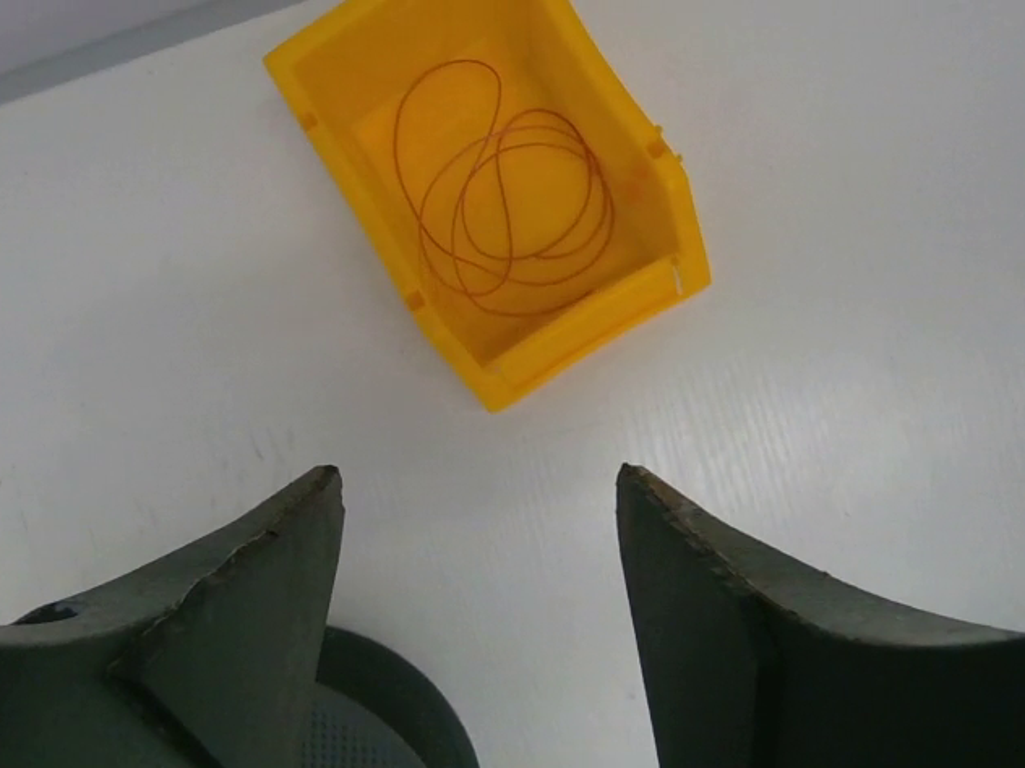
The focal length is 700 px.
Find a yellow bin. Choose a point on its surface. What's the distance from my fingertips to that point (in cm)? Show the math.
Where the fingertips would meet: at (477, 487), depth: about 14.9 cm
Yellow bin: at (636, 308), depth: about 32.1 cm
Forward = object depth - fingertip depth = 32.1 - 14.9 = 17.2 cm
Right of the fingertips: about 7.1 cm
Down from the fingertips: about -6.1 cm
Straight-line distance = sqrt(forward^2 + right^2 + down^2) = sqrt(17.2^2 + 7.1^2 + (-6.1)^2) = 19.6 cm
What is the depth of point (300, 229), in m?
0.385
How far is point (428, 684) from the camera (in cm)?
37.4
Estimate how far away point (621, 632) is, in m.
0.363
